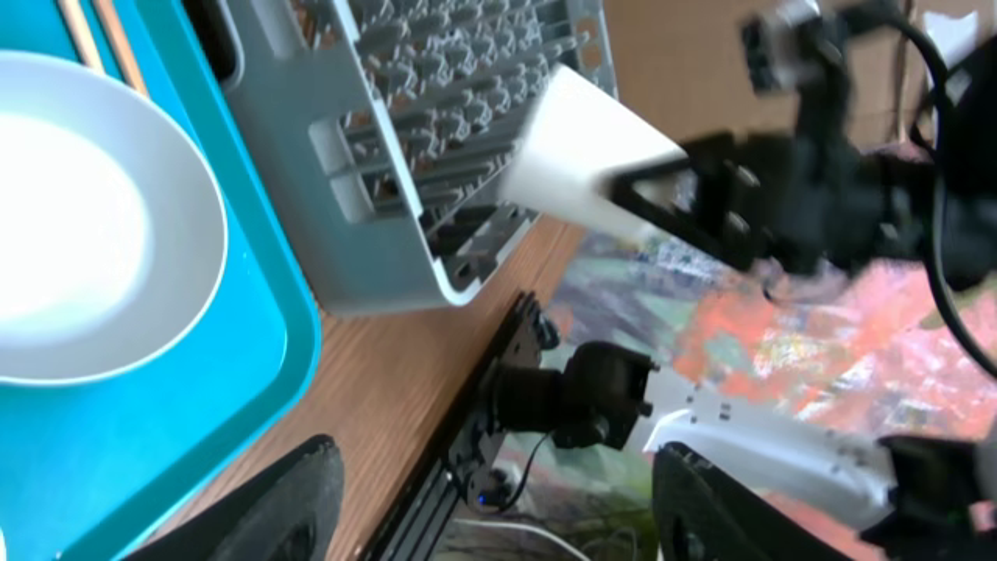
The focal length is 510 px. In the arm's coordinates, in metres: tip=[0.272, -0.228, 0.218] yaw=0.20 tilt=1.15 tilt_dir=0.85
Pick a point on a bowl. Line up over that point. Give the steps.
Bowl: pixel (112, 204)
Where the gripper would land: (14, 393)
Gap right in the picture ≈ 0.024 m
Gap up in the picture ≈ 0.086 m
Picture right, in the arm's axes = (cos(yaw), sin(yaw)) = (cos(0.20), sin(0.20)) = (0.980, 0.199)
Picture up, in the arm's axes = (-sin(yaw), cos(yaw)) = (-0.199, 0.980)
Move = gap right * picture right + gap up * picture up = 0.024 * (0.980, 0.199) + 0.086 * (-0.199, 0.980) = (0.006, 0.089) m
New position = tip + move = (0.272, -0.228) + (0.006, 0.089) = (0.278, -0.139) m
Length of the move = sqrt(0.006^2 + 0.089^2) = 0.089 m
Lined up before moving (within 0.02 m)? 0.089 >= 0.02, so no
